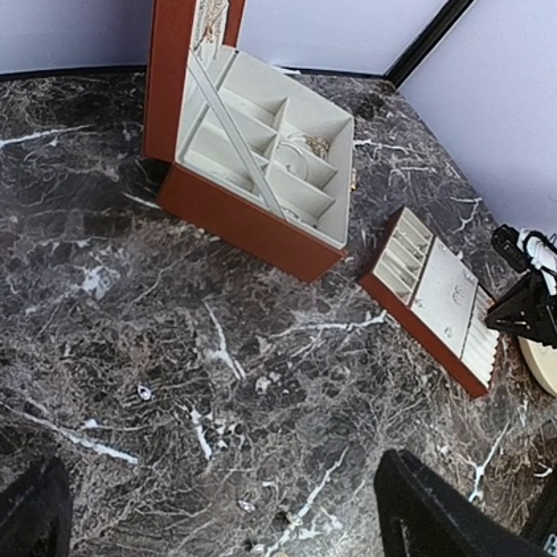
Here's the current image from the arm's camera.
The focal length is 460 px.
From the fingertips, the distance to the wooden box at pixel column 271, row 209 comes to 30.7 cm.
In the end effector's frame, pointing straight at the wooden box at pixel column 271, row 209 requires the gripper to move down.
